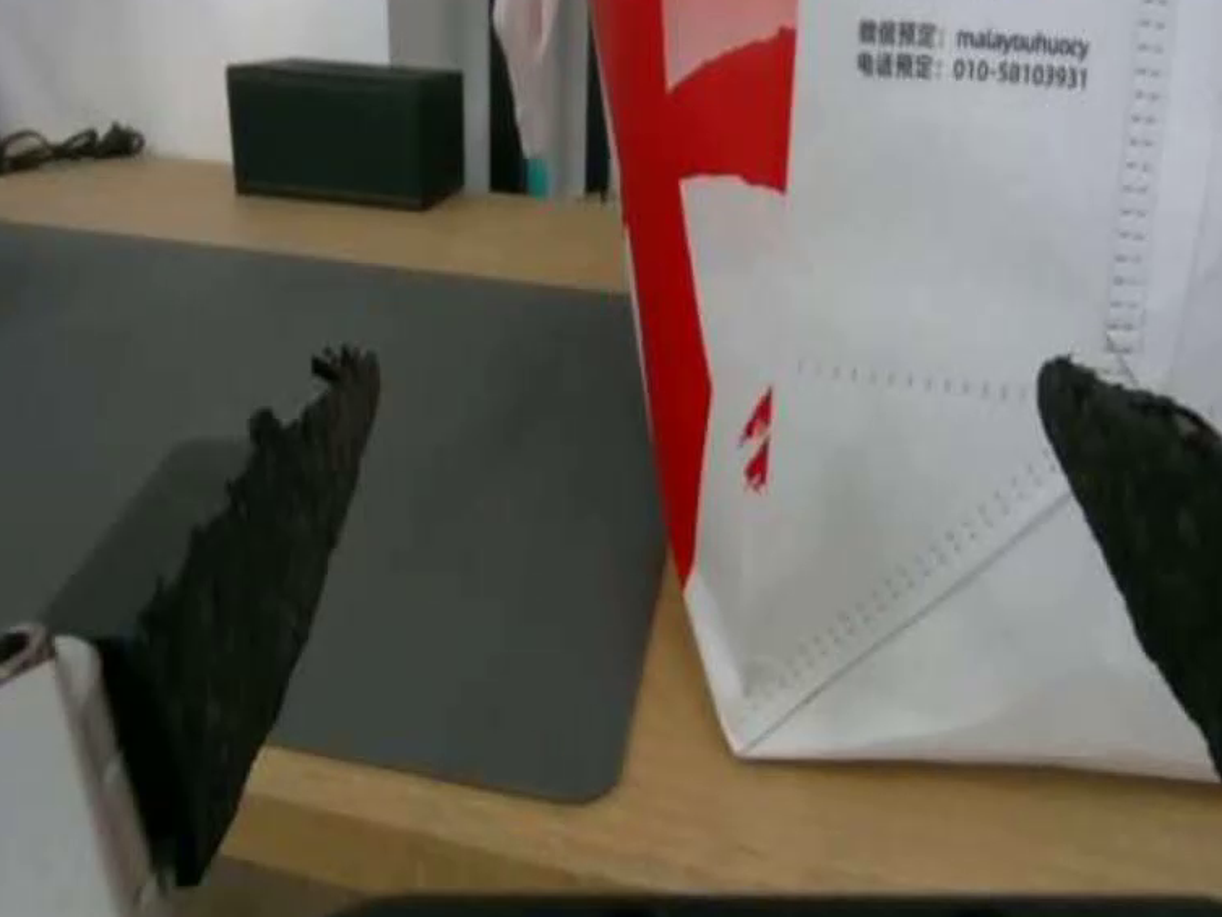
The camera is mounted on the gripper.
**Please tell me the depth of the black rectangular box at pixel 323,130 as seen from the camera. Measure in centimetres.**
77.3

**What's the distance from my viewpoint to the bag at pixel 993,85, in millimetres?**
198

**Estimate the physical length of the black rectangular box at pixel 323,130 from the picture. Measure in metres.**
0.225

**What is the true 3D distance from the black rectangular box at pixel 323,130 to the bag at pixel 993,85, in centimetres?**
71.2

